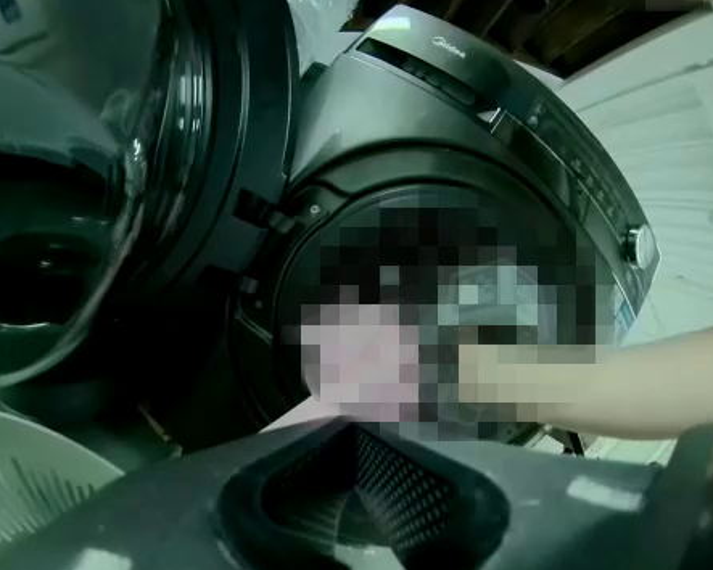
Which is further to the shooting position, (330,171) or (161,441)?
(161,441)

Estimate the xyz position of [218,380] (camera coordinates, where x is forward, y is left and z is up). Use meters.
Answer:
(0.307, 0.201, -0.139)

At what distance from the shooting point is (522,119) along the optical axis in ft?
0.738

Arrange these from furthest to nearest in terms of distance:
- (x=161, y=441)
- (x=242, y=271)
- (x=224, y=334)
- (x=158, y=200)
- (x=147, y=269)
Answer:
(x=161, y=441), (x=224, y=334), (x=242, y=271), (x=147, y=269), (x=158, y=200)

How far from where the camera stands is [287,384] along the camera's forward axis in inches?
12.32

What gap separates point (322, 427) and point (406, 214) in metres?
0.232

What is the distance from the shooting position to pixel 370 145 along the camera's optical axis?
242mm

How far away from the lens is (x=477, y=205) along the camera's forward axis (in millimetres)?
256

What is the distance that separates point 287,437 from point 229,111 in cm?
20.8

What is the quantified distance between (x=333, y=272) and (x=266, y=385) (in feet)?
0.612

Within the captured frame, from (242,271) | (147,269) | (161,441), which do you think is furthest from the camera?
(161,441)

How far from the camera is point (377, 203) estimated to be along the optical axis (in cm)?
26.4

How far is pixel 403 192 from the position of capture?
25.9 cm

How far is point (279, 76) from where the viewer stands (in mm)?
152

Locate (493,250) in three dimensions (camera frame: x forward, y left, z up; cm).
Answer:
(25.5, -15.5, 4.0)

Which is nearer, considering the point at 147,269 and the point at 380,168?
the point at 147,269

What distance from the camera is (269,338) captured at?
30.1 centimetres

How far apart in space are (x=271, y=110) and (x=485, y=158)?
0.222m

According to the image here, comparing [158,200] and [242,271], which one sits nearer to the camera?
[158,200]

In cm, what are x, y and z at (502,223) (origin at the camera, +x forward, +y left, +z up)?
(25.8, -17.1, 7.3)

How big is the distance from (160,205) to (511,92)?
37.5cm

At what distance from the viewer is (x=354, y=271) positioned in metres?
0.280

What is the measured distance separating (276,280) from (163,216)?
155mm
